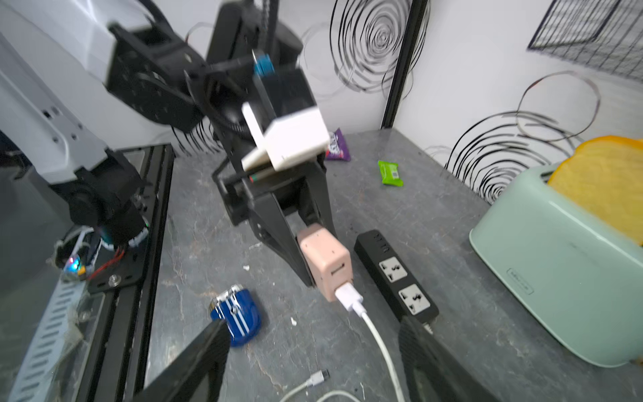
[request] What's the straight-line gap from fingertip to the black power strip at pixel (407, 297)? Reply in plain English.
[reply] The gap from the gripper tips to the black power strip at pixel (407, 297) is around 285 mm.
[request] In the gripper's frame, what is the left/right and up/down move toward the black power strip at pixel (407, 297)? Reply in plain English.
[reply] The sideways and vertical offset from the gripper's axis to the black power strip at pixel (407, 297) is 134 mm to the right and 181 mm down.
